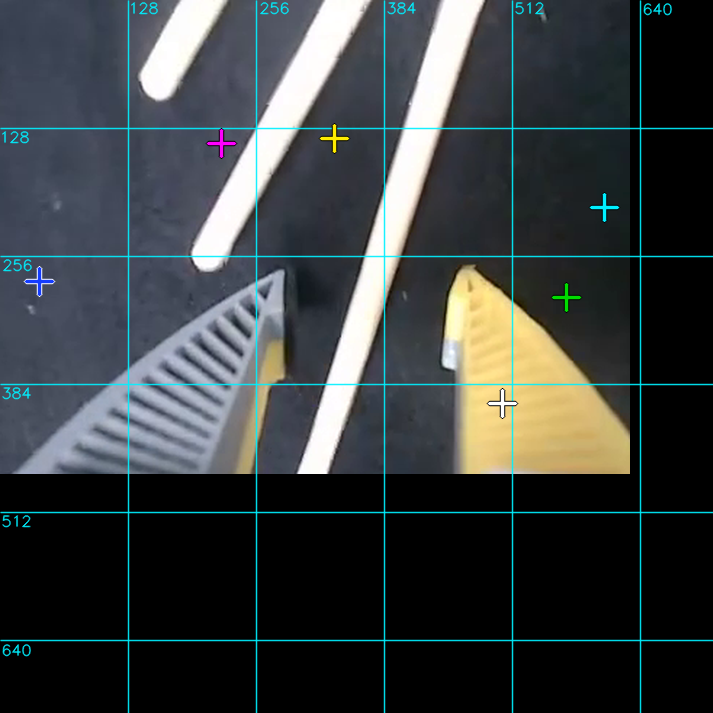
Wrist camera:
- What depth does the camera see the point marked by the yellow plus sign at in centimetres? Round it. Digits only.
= 12
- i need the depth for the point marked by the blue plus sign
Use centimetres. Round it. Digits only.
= 13
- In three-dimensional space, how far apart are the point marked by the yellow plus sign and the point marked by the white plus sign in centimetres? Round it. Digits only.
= 5
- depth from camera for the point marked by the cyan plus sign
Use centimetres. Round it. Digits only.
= 12
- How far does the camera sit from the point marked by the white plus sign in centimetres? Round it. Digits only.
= 10
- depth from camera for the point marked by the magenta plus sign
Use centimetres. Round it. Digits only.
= 12
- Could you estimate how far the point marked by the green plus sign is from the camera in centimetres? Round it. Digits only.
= 12
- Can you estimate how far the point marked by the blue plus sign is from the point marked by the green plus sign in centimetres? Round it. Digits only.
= 10
